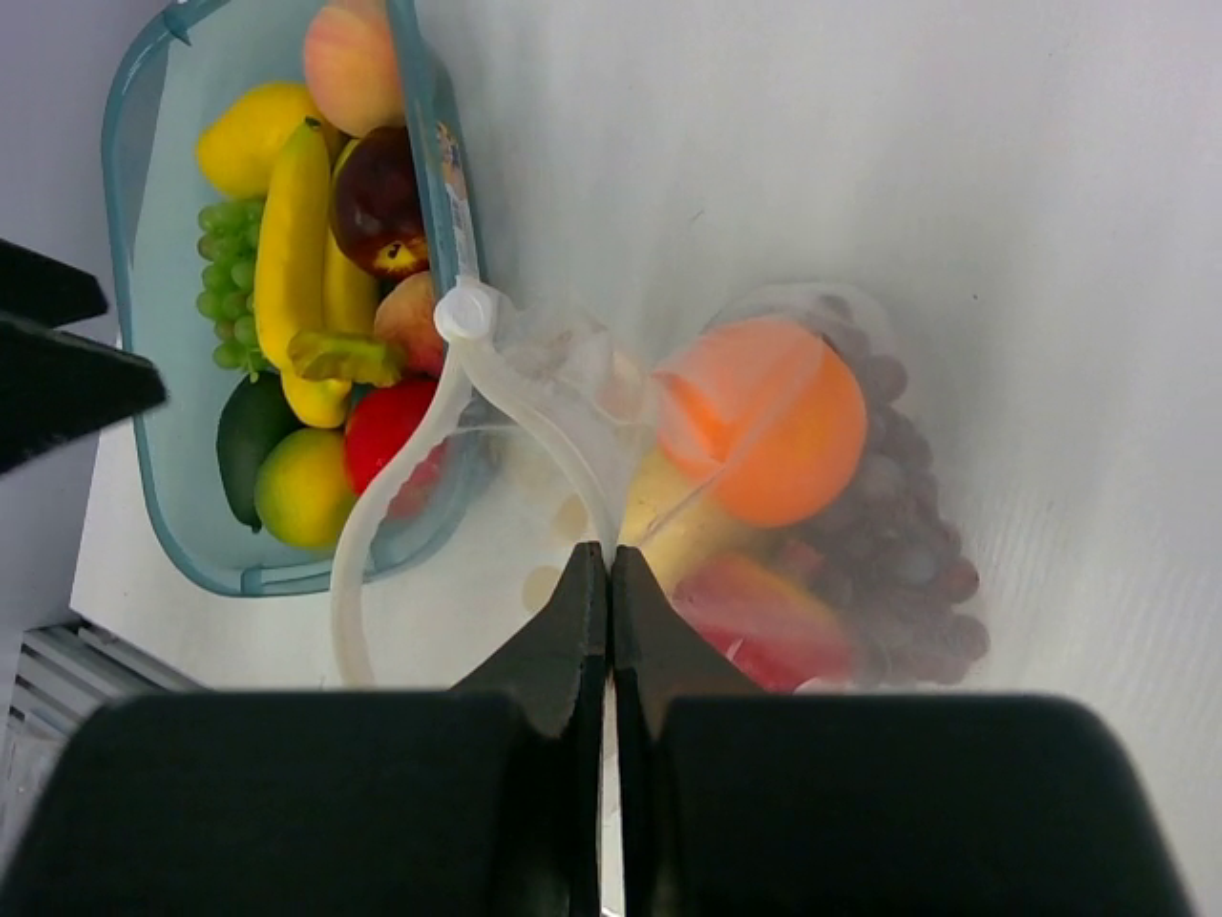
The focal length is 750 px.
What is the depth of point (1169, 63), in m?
0.325
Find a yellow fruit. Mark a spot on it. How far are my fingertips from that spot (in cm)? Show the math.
Where the fingertips would meet: pixel (609, 564), depth ≈ 14.9 cm
Yellow fruit: pixel (302, 491), depth ≈ 43.0 cm
Ahead = object depth − fingertip depth = 43.0 − 14.9 = 28.1 cm
Right of the fingertips ≈ -18.1 cm
Down from the fingertips ≈ -0.5 cm
Total distance = √(ahead² + right² + down²) = √(28.1² + (-18.1)² + (-0.5)²) = 33.4 cm
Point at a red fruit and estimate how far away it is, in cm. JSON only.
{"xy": [388, 415], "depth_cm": 40.7}
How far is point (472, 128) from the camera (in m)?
0.469
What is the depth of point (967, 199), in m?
0.356
